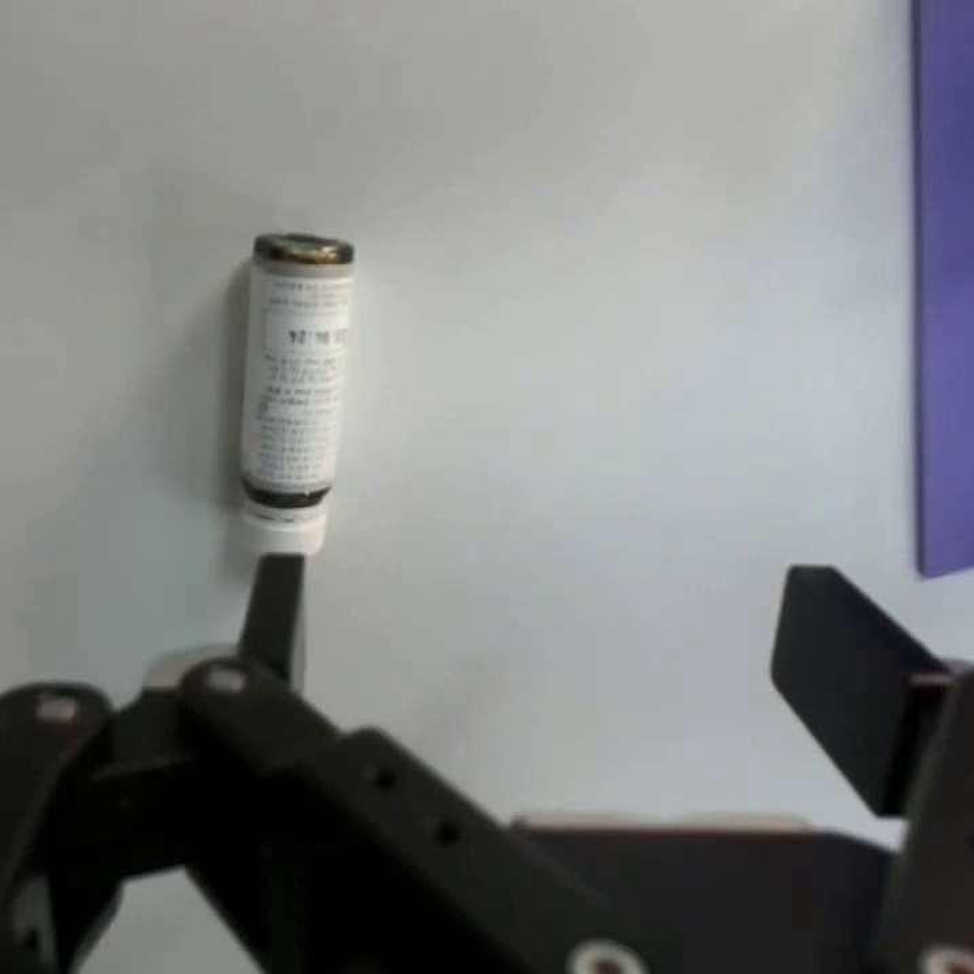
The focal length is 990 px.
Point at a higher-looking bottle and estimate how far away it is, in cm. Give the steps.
Pixel: (300, 265)
Edges: (245, 390), (342, 397)
Apparent span = sqrt((342 - 245)^2 + (397 - 390)^2) = 97 px
True span: about 2.4 cm
Depth = focal length * true span / apparent span = 990 * 2.4 / 97 = 24.5 cm
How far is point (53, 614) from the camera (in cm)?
27.5
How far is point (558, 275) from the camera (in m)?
0.249
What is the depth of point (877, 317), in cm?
25.8
